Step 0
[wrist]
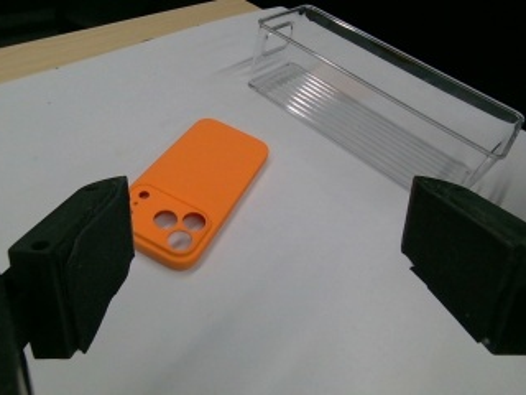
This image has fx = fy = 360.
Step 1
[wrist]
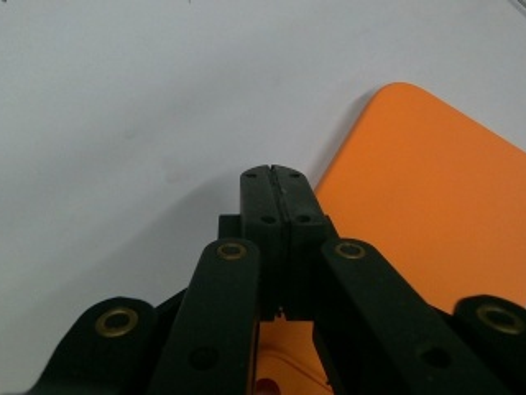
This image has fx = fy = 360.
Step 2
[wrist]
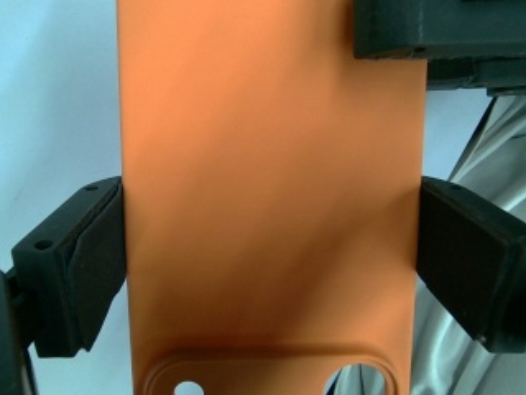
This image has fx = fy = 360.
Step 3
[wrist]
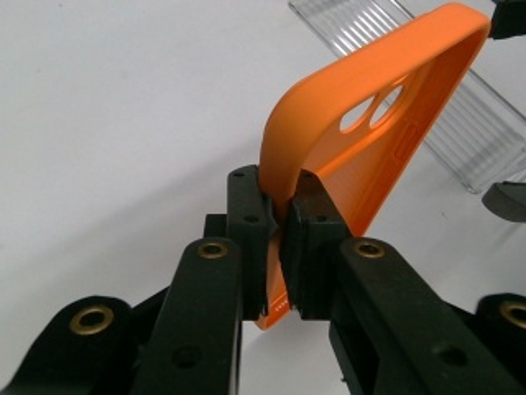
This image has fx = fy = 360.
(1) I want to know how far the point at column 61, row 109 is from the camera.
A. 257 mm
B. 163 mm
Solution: A
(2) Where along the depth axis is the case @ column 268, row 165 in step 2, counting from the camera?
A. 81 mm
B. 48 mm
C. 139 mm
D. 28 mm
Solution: A
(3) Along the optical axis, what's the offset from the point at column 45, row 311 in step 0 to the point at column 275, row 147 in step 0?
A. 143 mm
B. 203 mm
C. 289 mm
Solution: C
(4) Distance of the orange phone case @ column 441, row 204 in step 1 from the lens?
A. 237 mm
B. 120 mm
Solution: B
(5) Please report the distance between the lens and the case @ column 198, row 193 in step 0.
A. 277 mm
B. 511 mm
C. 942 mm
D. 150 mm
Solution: A
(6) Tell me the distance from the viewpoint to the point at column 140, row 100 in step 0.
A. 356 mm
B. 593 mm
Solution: A
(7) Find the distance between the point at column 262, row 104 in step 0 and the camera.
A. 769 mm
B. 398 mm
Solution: B
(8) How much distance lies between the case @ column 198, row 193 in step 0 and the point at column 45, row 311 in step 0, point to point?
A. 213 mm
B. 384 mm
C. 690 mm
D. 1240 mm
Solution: A
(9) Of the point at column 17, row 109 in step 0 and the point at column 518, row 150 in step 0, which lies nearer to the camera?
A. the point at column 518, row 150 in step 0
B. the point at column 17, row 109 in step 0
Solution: B
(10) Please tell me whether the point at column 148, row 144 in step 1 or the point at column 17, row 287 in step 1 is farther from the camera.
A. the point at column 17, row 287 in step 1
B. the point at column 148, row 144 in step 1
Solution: B
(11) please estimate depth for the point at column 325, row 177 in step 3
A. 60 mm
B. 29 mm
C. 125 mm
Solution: C
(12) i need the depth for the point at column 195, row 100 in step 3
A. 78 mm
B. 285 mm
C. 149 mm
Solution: B
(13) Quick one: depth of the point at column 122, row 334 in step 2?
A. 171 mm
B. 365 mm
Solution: A
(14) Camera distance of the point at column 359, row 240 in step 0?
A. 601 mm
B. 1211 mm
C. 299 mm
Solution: C
